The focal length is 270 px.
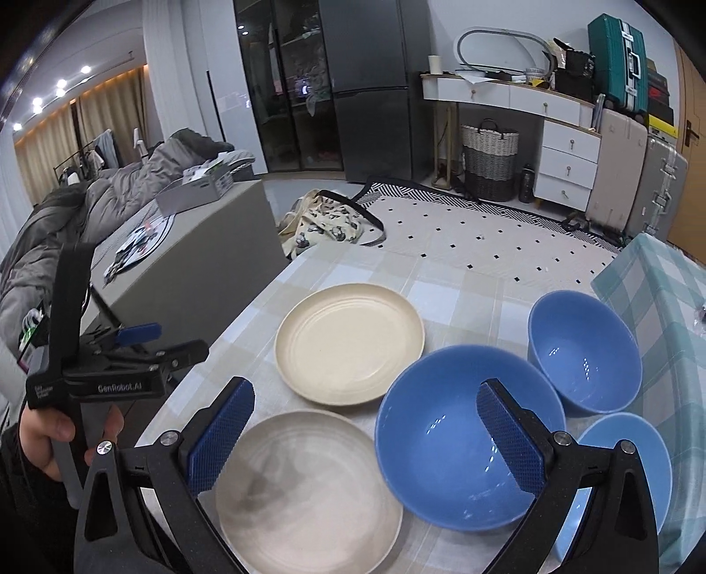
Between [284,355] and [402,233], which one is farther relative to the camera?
[402,233]

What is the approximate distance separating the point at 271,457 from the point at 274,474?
0.021 metres

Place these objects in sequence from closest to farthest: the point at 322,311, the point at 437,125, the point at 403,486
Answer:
1. the point at 403,486
2. the point at 322,311
3. the point at 437,125

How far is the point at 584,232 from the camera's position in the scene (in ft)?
3.690

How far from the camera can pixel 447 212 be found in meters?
1.318

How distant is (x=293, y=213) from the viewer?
46.05 inches

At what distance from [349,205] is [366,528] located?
1.250m

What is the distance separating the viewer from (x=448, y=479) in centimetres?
21.1

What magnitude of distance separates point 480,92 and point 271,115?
1.533 m

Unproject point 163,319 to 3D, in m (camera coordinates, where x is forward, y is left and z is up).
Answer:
(0.404, 0.379, -0.026)

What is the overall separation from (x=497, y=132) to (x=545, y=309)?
130.0 centimetres

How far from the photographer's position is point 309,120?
5.159 feet

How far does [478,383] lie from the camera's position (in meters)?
0.249

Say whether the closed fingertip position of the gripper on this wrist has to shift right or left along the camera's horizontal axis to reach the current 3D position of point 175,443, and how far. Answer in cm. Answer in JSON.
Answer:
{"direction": "left", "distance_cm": 6.0}

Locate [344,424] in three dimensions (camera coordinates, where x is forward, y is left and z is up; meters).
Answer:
(0.250, 0.021, -0.117)

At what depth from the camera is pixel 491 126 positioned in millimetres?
1311

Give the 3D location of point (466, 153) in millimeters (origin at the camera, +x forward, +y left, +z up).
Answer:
(1340, -595, 895)

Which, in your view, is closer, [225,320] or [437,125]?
[225,320]

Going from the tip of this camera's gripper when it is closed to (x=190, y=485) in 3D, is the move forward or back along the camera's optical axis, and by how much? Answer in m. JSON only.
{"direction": "back", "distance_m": 0.076}

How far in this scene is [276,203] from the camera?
1.680 m

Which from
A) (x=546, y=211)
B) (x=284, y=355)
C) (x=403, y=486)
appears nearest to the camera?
(x=403, y=486)

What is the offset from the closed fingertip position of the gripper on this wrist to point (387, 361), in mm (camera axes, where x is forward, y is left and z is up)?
(213, -26, -35)

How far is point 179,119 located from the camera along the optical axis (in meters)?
1.567

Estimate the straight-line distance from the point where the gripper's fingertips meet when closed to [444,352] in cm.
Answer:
13.6

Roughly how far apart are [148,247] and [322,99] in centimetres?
162.9

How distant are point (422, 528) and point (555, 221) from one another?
1.597 metres
